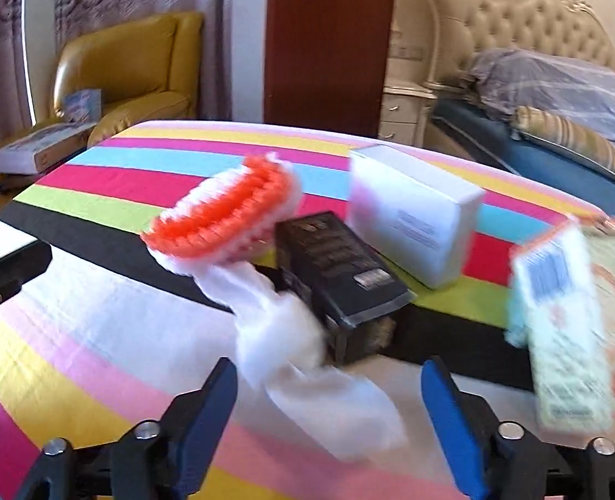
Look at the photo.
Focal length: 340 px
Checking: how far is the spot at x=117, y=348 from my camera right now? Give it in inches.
6.8in or so.
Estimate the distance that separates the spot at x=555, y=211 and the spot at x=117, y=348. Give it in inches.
It's about 17.6in.
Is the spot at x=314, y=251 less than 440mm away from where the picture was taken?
Yes.
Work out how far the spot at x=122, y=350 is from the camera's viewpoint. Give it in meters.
Somewhere near 0.172m.
